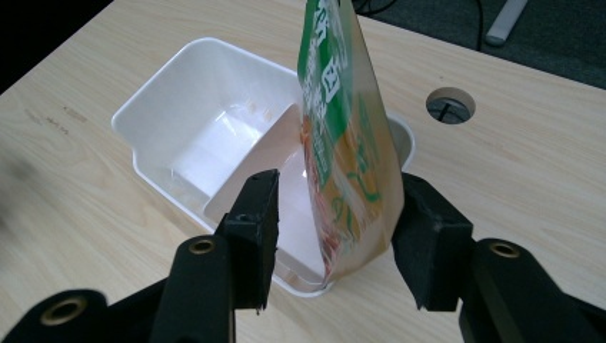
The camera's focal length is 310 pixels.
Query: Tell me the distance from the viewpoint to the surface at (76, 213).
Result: Roughly 13.6 in.
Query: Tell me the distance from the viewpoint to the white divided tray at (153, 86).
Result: Roughly 11.3 in.
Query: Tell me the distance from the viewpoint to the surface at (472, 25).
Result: Roughly 51.2 in.
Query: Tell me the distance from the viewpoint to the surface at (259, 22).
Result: Roughly 17.2 in.
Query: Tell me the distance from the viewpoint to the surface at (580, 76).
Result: Roughly 44.3 in.
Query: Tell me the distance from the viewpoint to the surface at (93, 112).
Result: Roughly 16.2 in.
